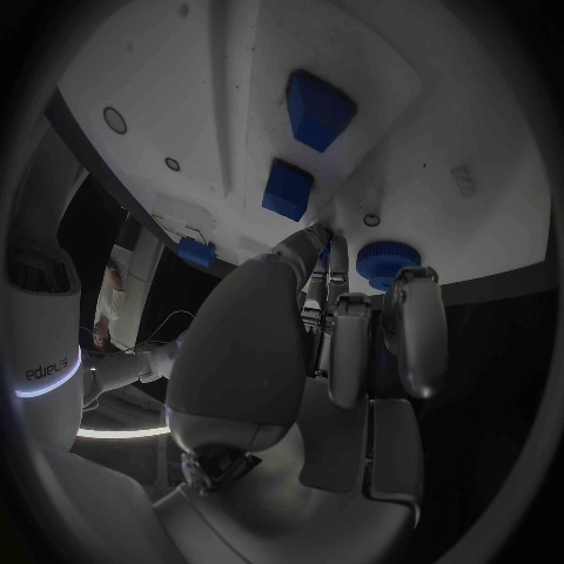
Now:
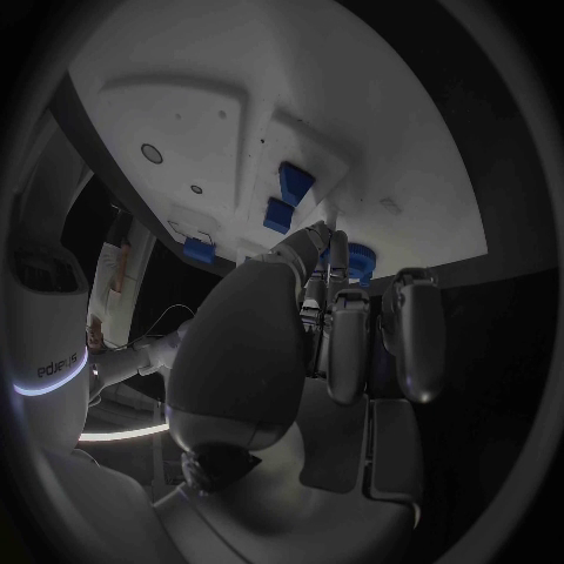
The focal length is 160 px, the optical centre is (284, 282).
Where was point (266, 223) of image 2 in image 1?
[266, 202]
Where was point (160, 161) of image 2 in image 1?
[124, 130]
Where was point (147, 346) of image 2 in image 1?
[148, 352]
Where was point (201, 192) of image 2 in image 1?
[179, 167]
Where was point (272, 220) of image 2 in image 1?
[277, 195]
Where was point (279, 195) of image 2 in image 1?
[286, 154]
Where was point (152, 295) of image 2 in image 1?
[160, 297]
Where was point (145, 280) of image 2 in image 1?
[153, 282]
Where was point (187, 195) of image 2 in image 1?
[166, 177]
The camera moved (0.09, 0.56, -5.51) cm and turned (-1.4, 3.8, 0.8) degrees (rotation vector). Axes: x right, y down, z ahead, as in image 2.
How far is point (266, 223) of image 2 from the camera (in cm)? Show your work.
In image 1: (266, 202)
Lens distortion: too large to triangulate
Depth ≈ 13.0 cm
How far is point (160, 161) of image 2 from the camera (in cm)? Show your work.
In image 1: (124, 130)
Lens distortion: too large to triangulate
Depth ≈ 10.1 cm
